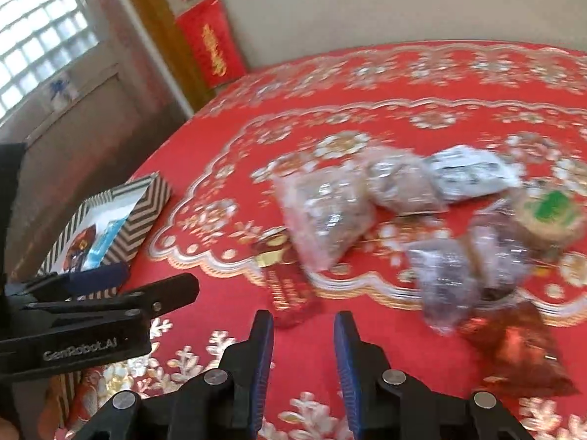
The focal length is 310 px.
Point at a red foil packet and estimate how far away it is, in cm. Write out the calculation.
Location: (293, 299)
Opposite edges: (266, 285), (305, 273)
Size in pixels = sqrt((305 - 266)^2 + (285 - 273)^2) = 41 px
Real size: about 2.8 cm
Distance from the camera = focal length * real size / size in pixels = 310 * 2.8 / 41 = 21.2 cm
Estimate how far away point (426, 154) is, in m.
0.258
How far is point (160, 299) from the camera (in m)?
0.146
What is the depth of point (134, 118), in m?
0.679
